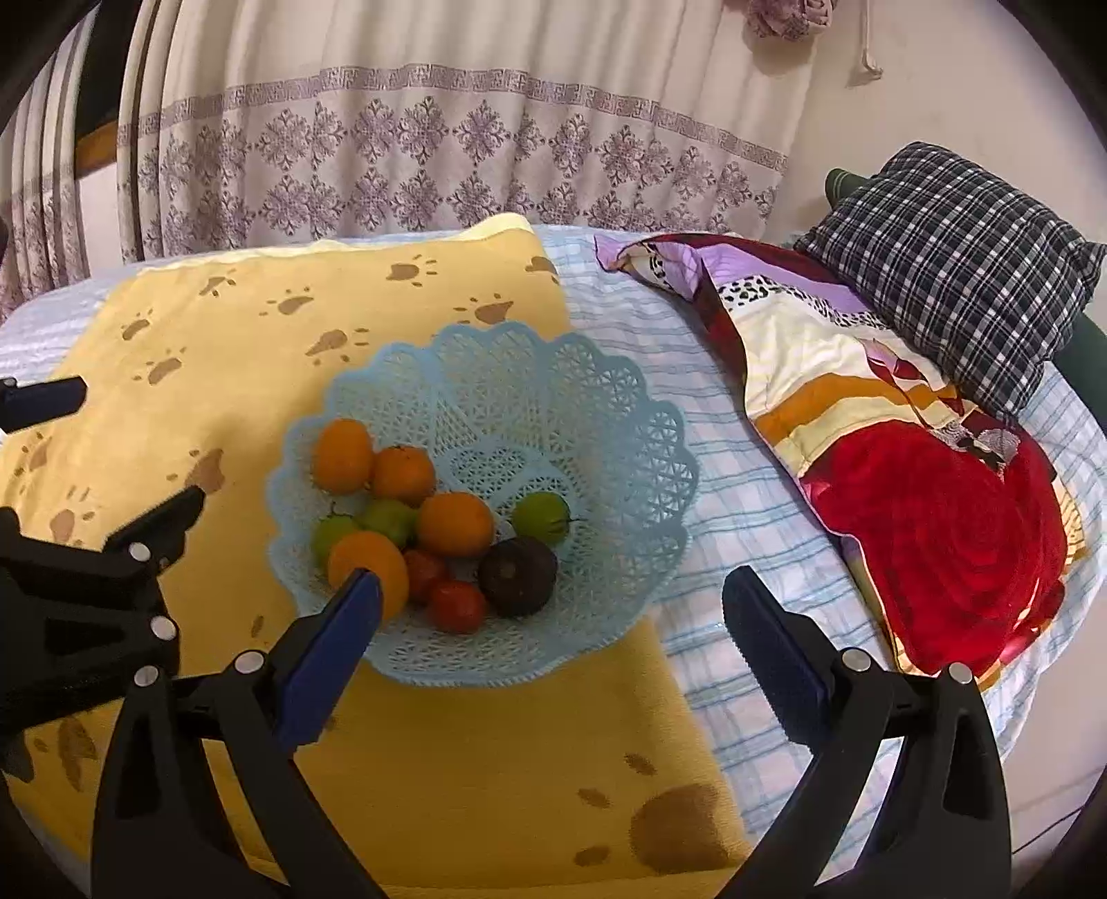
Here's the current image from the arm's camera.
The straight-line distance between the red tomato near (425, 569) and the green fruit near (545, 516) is 6.4 centimeters.
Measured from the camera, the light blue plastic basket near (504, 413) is 27.8 centimeters away.
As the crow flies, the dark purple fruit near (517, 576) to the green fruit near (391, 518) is 7.0 centimeters.
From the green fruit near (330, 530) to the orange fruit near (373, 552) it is 3.4 centimeters.
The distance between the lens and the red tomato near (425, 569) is 18.6 centimeters.
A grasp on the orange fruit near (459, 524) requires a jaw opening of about 3.8 centimeters.
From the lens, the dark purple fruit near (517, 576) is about 18.4 centimeters away.
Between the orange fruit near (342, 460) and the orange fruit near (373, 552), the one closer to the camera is the orange fruit near (373, 552).
